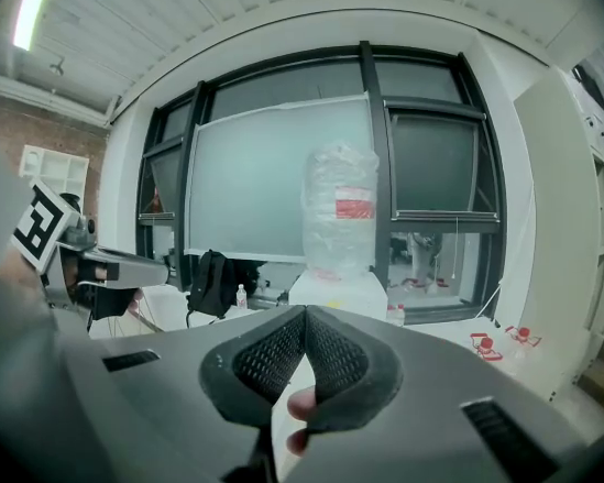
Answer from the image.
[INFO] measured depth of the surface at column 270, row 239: 124.9 centimeters
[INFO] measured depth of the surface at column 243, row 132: 121.4 centimeters
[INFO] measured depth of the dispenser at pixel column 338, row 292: 49.4 centimeters
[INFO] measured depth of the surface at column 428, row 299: 106.1 centimeters
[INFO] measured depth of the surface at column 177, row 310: 110.2 centimeters
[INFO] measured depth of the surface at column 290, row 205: 118.0 centimeters
